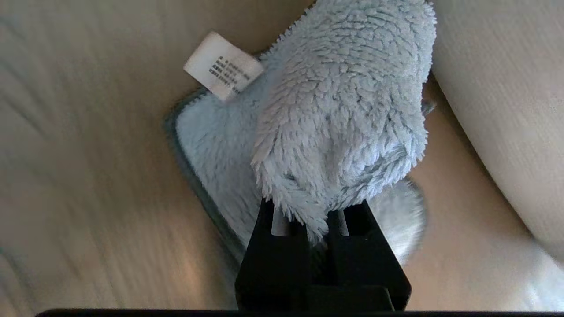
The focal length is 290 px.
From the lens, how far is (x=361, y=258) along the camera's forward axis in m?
0.080

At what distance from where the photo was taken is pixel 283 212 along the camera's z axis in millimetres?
93

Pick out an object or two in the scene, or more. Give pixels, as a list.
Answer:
- cloth (335, 115)

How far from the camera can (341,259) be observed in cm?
7.9
